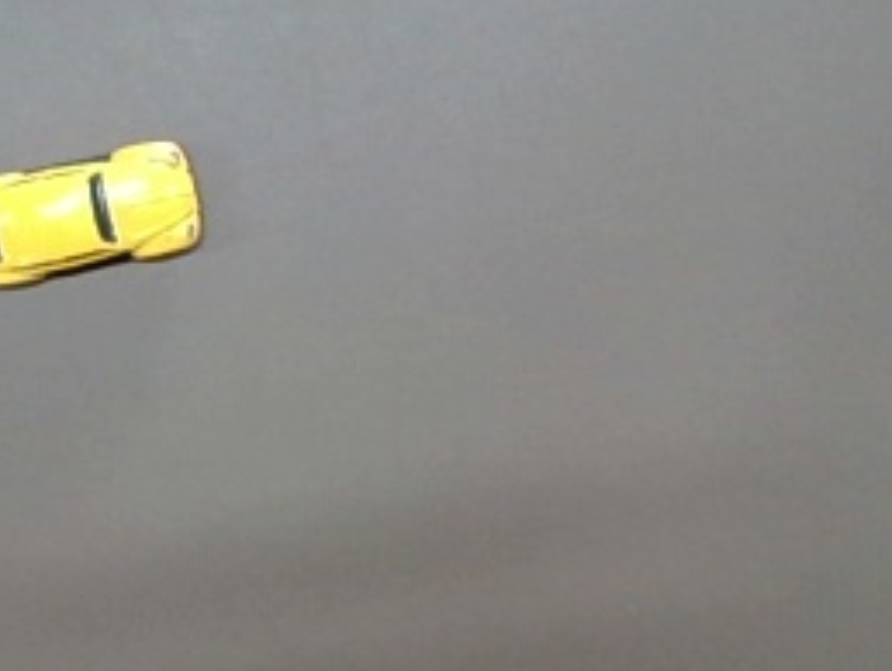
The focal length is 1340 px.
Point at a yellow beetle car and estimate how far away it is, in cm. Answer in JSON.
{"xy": [15, 226], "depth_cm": 55.5}
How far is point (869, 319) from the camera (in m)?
0.59
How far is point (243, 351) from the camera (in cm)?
59.4
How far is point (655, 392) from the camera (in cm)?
59.6
